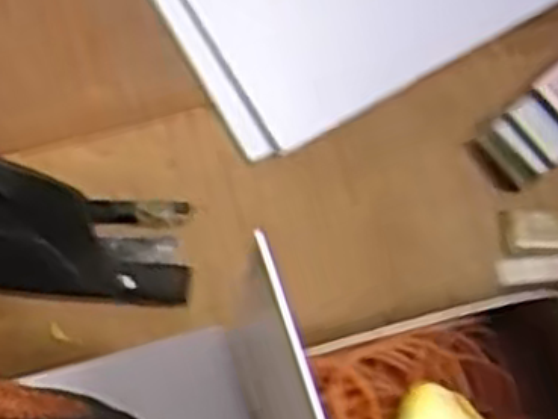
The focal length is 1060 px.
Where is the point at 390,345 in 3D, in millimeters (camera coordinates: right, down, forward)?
(48, 59, 462)

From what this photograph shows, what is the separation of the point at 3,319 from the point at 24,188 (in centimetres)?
6.7

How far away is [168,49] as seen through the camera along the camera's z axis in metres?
0.530

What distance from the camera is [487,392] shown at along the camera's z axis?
1.529 ft

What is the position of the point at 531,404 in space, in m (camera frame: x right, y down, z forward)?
(0.108, 0.084, 0.467)

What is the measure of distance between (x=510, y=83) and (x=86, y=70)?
0.217m

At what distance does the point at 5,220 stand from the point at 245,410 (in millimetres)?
160

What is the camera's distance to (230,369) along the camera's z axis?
1.303ft

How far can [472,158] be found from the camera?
54.5 cm

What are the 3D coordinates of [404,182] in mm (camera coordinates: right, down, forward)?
(62, -14, 534)

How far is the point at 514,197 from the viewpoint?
1.770ft

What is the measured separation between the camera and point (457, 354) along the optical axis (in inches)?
18.33

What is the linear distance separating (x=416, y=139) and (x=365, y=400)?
150 millimetres

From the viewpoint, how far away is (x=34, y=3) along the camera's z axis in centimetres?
53.5

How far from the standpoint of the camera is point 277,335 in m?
0.400

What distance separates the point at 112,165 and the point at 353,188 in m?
0.120

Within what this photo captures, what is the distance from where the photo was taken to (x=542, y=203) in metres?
0.537

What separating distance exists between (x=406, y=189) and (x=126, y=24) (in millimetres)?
164
